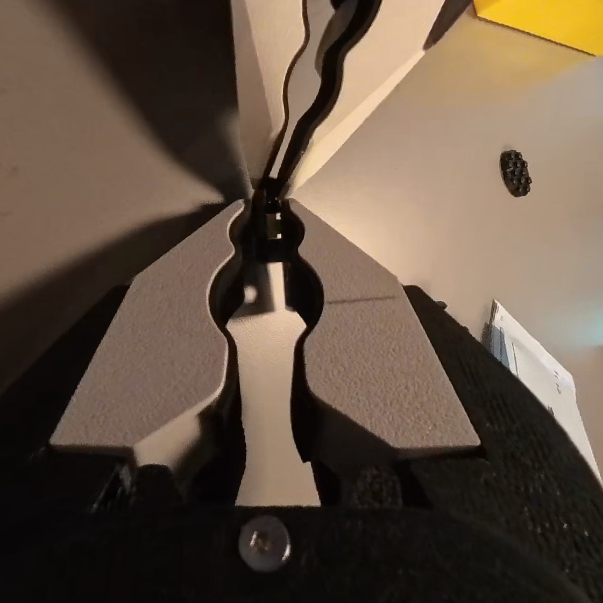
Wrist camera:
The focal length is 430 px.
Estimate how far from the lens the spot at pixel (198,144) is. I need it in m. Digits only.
0.141
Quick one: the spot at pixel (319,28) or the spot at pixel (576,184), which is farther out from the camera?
spot at pixel (576,184)
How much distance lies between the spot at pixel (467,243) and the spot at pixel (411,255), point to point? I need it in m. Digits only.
0.053
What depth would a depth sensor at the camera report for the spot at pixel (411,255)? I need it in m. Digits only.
0.212
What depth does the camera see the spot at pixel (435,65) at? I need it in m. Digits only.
0.245
